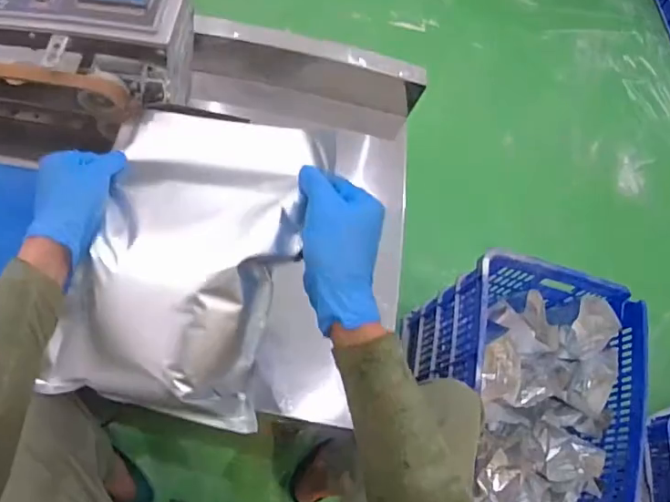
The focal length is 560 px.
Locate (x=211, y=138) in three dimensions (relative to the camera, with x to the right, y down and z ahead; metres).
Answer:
(-0.113, -0.107, 0.516)

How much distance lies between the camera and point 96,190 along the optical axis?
44.7 cm

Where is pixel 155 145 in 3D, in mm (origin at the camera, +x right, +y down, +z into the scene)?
(-168, -103, 513)

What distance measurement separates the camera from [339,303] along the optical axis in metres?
0.44

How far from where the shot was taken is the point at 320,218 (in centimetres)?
46.3

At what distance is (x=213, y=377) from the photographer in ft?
1.53

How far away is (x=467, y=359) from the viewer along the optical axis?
939 millimetres

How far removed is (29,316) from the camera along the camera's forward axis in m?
0.37

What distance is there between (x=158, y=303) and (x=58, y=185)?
13.5 centimetres

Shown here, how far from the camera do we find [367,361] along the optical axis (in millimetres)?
435

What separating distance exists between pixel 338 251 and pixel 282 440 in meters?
0.71

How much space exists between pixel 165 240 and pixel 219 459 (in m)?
0.69

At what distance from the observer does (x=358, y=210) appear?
18.92 inches

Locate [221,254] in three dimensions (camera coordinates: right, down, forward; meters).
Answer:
(-0.091, 0.003, 0.445)

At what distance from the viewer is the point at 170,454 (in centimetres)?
97.0

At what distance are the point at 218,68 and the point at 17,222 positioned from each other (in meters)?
0.48
